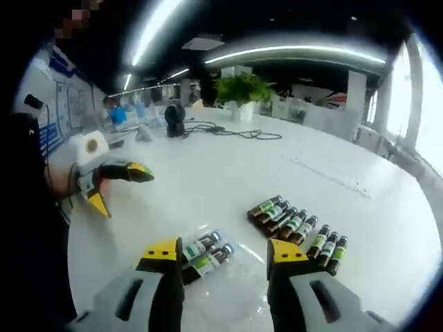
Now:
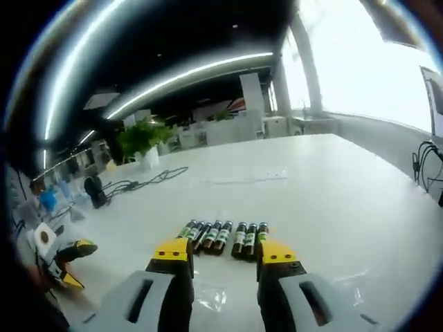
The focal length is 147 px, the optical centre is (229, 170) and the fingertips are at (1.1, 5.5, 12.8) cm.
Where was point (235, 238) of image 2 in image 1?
[316, 240]
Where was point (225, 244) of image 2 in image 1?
[303, 241]
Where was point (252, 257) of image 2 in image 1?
[319, 268]
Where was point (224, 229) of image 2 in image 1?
[308, 224]
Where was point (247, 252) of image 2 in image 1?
[320, 261]
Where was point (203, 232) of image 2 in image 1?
[287, 216]
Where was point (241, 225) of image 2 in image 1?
[325, 228]
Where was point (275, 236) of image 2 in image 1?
[347, 254]
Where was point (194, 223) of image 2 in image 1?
[279, 199]
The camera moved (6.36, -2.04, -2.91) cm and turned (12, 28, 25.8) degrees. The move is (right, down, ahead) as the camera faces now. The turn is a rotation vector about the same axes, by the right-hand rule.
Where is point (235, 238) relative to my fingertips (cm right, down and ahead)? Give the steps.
In image 1: (316, 240)
Lens distortion: too large to triangulate
Depth by eye ~ 21.9 cm
Right of the camera ~ 1.0 cm
Down from the camera ~ 11.0 cm
From the fingertips = (right, down, depth) - fingertips = (1.0, 11.0, 21.9) - (1.1, 5.5, 12.8) = (-0.1, 5.5, 9.1) cm
Would closing now pinch that exact spot? no
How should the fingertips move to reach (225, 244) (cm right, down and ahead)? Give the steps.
In image 1: (303, 241)
Lens distortion: too large to triangulate
Depth by eye ~ 21.4 cm
Right of the camera ~ -0.6 cm
Down from the camera ~ 11.9 cm
From the fingertips = (right, down, depth) - fingertips = (-0.6, 11.9, 21.4) - (1.1, 5.5, 12.8) = (-1.7, 6.4, 8.6) cm
Would closing now pinch that exact spot? no
